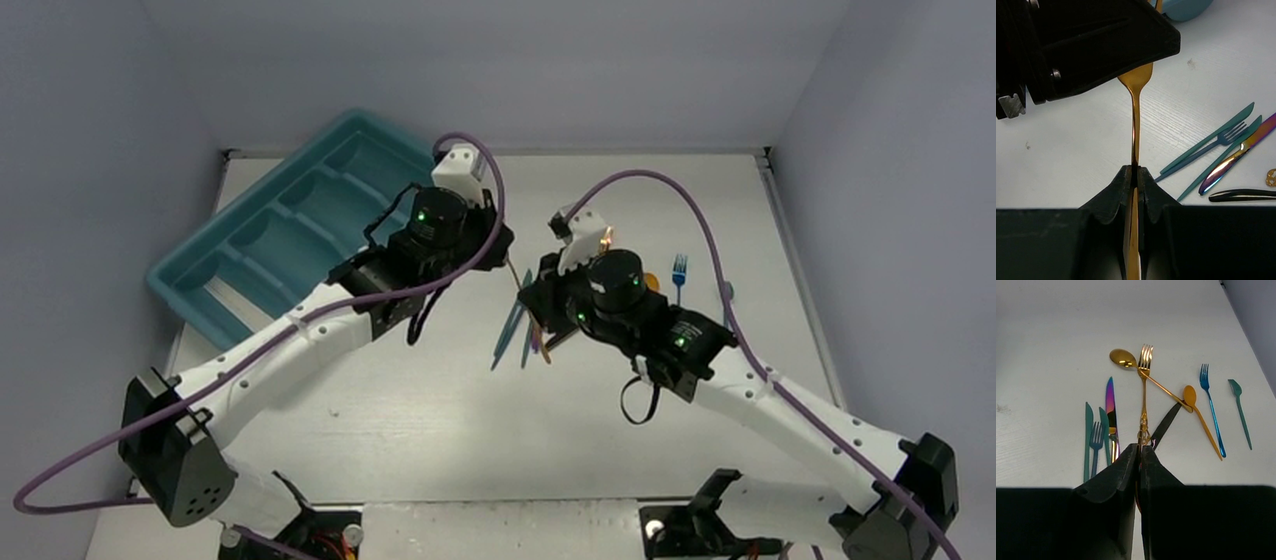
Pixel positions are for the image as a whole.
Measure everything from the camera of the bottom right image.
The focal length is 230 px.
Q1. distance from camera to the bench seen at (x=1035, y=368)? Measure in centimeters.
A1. 39.8cm

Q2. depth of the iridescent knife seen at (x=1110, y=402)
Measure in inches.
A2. 16.7in

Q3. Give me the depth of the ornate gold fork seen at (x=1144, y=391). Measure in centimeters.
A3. 45.6cm

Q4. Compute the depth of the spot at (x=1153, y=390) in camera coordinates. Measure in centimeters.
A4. 46.5cm

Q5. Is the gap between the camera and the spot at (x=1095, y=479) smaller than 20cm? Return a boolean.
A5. True

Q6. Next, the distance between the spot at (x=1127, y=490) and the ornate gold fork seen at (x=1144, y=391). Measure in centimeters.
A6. 38.9cm

